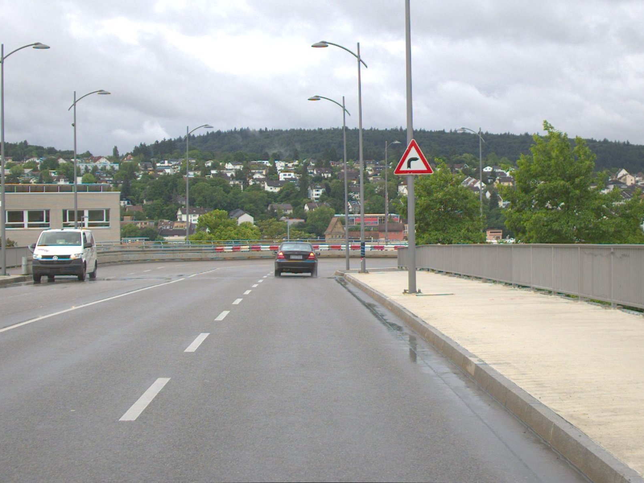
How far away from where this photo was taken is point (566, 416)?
971 cm

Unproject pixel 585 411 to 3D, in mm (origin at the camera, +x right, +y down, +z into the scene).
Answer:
(1891, 1218, 9920)

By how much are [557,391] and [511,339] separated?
506 cm

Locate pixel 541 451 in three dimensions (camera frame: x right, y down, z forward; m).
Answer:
(1.43, 1.36, 9.01)

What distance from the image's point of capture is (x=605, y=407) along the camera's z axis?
10.1 m

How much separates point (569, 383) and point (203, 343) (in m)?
6.75

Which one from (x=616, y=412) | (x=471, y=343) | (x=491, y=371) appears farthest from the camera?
(x=471, y=343)

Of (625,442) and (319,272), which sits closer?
(625,442)

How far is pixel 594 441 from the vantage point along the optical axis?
8854 millimetres

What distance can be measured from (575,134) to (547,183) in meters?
2.31

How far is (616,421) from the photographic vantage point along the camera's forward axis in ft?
30.9

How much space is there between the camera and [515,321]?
62.8 ft

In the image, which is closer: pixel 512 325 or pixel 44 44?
pixel 512 325

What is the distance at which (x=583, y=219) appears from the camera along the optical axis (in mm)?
52622

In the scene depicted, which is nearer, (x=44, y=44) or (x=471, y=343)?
(x=471, y=343)

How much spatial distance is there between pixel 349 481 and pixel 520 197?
157 ft

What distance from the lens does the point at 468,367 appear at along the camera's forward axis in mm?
14934

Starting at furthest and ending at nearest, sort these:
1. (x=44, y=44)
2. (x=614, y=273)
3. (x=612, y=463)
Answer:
(x=44, y=44), (x=614, y=273), (x=612, y=463)

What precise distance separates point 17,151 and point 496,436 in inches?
1724

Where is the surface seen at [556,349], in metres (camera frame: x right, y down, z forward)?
(2.49, 1.14, 14.70)

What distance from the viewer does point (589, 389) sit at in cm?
1125

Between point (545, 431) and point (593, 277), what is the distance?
13.8m

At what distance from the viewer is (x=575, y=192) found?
173 feet
